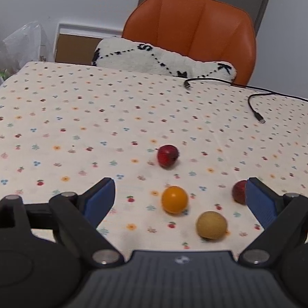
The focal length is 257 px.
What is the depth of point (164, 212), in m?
0.23
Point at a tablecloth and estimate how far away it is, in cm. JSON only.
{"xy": [53, 132], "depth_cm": 27.6}
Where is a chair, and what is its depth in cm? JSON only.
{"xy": [193, 29], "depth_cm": 90.5}
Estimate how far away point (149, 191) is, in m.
0.25
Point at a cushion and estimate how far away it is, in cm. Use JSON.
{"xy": [156, 60], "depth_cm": 80.9}
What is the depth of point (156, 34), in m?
0.89
